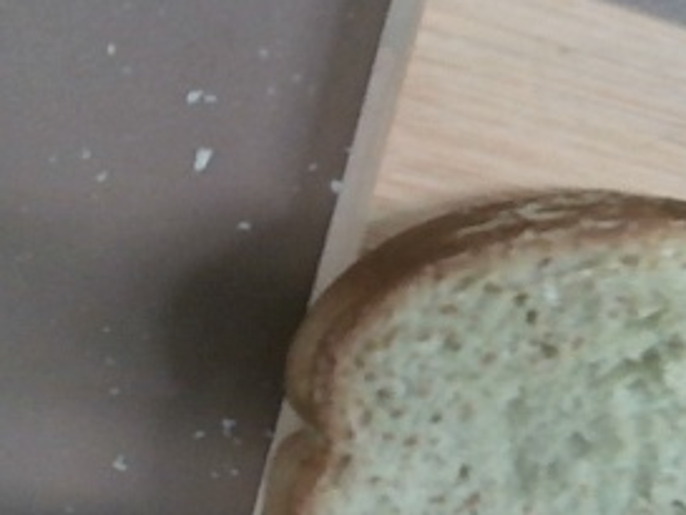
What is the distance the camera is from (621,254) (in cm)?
14.9

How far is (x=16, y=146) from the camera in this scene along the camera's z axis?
154 millimetres

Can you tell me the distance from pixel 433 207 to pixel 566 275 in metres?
0.03

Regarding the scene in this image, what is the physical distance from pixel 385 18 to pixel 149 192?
0.05m

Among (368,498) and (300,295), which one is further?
(300,295)

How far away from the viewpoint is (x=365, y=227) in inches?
6.17

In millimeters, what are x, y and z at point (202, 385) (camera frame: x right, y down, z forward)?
(-25, 23, 171)

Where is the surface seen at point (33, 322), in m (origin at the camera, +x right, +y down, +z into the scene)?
(-0.051, 0.011, 0.161)

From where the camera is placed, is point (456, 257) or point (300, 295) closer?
point (456, 257)

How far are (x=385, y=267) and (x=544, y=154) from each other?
36 mm

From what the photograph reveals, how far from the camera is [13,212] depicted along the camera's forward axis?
0.16 metres

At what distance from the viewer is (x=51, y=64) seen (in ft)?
0.50

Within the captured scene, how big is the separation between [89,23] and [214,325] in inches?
2.09

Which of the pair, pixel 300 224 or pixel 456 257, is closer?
pixel 456 257

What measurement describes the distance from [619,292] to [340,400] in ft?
0.15

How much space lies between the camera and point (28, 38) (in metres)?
0.15

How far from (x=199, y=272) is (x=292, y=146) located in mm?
26

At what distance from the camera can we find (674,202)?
0.523ft

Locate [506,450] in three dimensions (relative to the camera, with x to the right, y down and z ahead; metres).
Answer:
(0.026, 0.031, 0.152)

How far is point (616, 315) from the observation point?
0.15 m

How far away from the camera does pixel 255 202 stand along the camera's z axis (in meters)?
0.17
